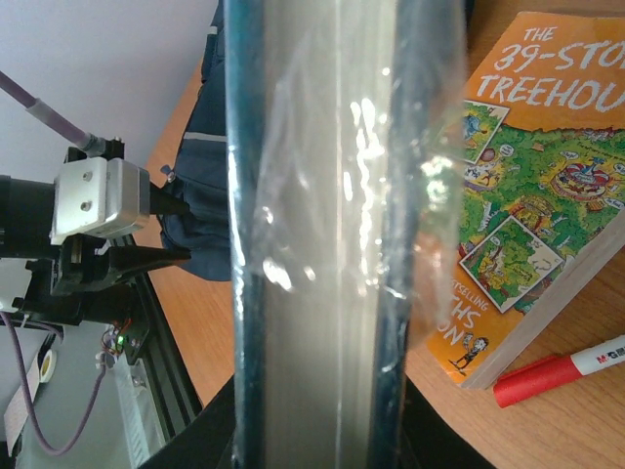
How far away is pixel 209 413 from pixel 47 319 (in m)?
0.55

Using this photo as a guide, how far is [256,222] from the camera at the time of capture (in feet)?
0.19

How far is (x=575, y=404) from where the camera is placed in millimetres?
179

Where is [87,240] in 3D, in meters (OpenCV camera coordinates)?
(-0.155, 0.005, 0.260)

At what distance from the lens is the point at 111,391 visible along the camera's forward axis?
0.55 metres

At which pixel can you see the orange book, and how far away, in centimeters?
(527, 195), 19.9 centimeters

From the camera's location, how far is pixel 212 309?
42.4 centimetres

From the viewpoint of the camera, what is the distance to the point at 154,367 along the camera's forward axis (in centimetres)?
47.9

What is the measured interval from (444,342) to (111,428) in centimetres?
50.6

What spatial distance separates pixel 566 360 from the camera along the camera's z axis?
0.18 m

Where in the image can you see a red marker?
(556, 376)

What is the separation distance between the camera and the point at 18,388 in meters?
0.91

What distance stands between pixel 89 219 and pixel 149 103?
0.62 meters

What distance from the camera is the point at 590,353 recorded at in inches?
6.84

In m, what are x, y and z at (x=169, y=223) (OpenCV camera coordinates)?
(-0.149, -0.011, 0.396)

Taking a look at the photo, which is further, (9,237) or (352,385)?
(9,237)

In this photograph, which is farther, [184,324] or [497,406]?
[184,324]

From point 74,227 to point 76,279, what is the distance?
0.168 feet

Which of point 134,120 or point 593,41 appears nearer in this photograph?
point 593,41
